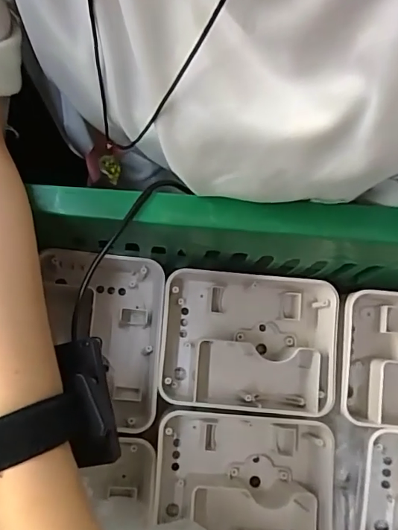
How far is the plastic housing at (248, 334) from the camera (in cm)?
34.9
